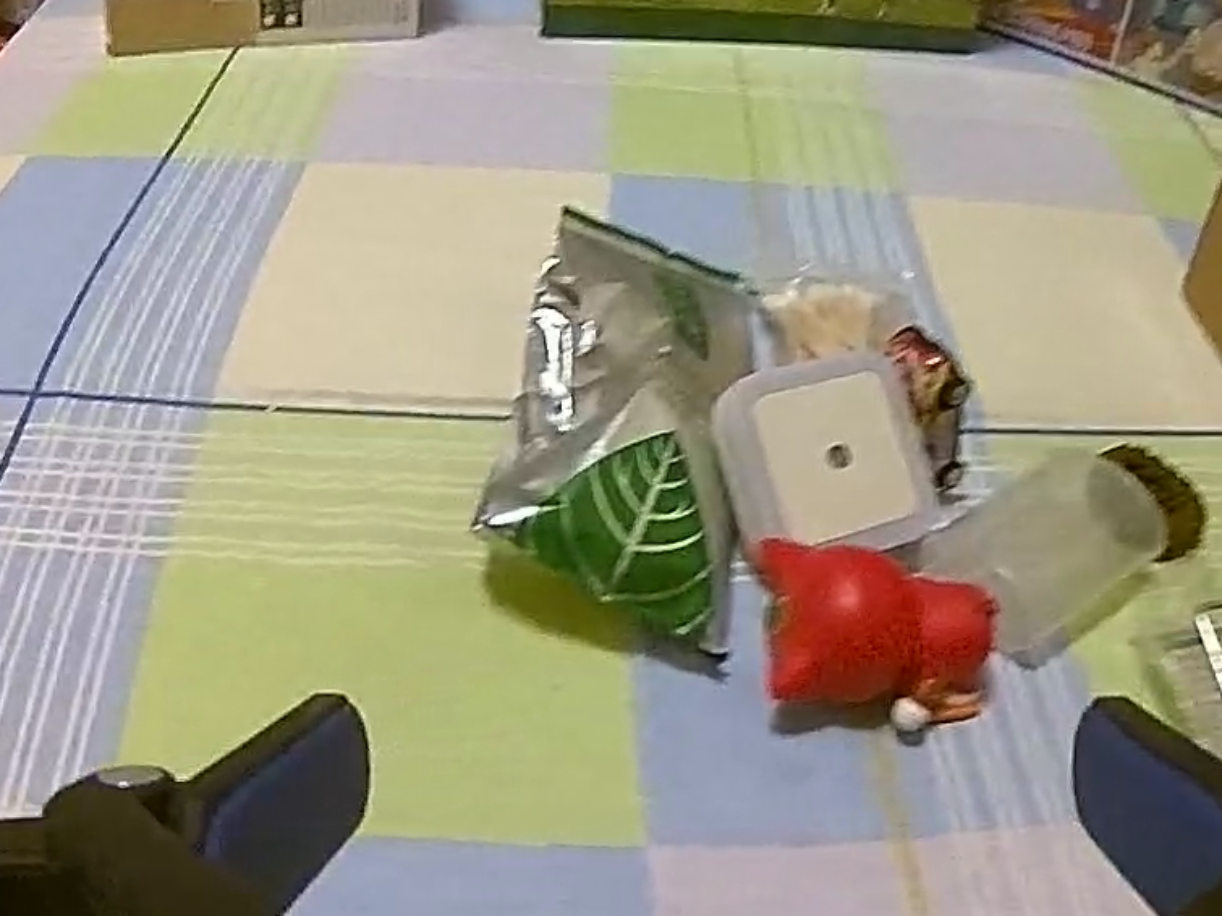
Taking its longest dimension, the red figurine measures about 6 cm.
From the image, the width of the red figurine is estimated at 4 cm.
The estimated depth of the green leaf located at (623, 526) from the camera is 36 cm.
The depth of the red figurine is 33 cm.
